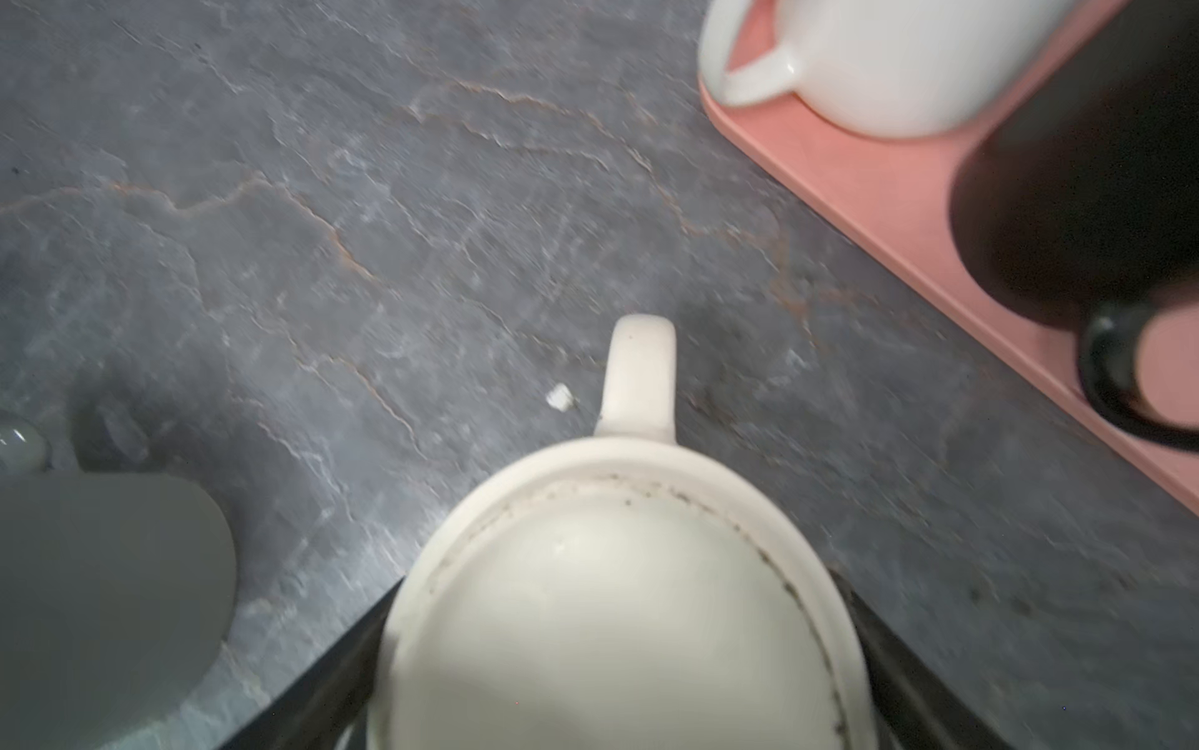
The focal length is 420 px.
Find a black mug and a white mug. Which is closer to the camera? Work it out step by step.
Black mug: at (1076, 191), depth ≈ 11.8 cm
White mug: at (897, 66), depth ≈ 13.8 cm
Comparison: 11.8 < 13.8
Closer to the camera: black mug
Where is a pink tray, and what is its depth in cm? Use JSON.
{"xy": [876, 185], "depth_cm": 16.5}
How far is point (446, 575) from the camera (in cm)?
6.8
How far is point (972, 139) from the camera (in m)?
0.17
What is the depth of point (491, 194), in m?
0.18
